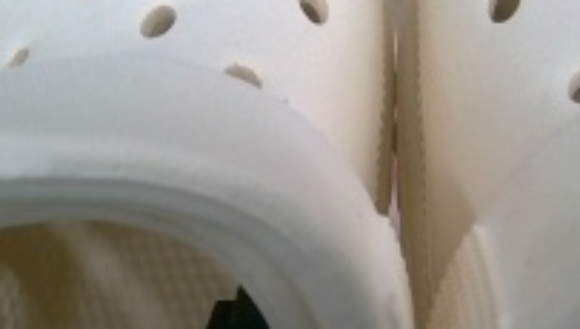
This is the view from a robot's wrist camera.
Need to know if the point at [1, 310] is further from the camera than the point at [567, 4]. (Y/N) Y
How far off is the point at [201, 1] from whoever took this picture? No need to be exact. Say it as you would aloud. ten centimetres
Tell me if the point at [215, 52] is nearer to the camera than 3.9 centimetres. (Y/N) N
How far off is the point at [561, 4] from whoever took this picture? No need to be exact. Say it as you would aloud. nine centimetres
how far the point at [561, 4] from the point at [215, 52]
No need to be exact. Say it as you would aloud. five centimetres
